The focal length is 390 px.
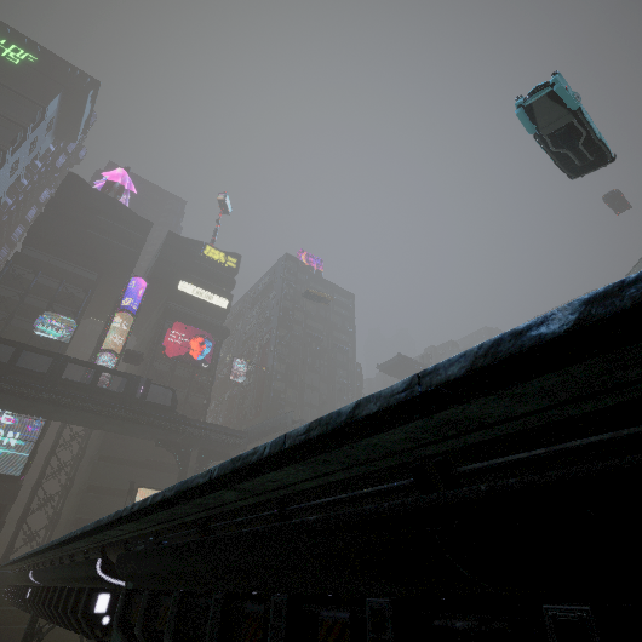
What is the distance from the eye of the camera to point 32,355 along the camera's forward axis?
1688 inches

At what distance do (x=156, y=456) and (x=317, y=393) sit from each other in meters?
25.2

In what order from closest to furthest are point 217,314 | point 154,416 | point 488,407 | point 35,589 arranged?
point 488,407 → point 35,589 → point 154,416 → point 217,314

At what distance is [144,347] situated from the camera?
177 ft

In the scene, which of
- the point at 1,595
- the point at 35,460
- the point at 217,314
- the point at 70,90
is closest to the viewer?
the point at 1,595

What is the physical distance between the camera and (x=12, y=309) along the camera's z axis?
142ft

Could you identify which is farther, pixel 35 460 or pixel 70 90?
pixel 35 460

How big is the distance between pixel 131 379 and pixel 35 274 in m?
19.1

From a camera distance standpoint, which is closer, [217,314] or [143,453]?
[143,453]

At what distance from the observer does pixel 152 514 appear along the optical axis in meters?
5.80

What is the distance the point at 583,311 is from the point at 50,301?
171ft

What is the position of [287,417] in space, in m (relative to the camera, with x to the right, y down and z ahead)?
(-3.80, 11.24, 45.93)

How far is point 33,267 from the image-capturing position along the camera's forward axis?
152ft

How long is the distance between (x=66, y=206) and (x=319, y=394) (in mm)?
43552

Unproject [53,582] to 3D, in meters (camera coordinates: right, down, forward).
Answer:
(-9.40, 9.20, 14.29)

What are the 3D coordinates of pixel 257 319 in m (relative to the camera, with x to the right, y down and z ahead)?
(-11.42, -0.39, 70.96)

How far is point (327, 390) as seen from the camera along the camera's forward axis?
65.2 meters

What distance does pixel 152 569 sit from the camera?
6.44 m

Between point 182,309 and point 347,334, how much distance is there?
31.7 meters

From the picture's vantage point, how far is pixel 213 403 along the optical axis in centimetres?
7329

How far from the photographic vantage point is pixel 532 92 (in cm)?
1284

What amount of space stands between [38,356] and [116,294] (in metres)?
17.1

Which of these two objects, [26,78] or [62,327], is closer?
[62,327]
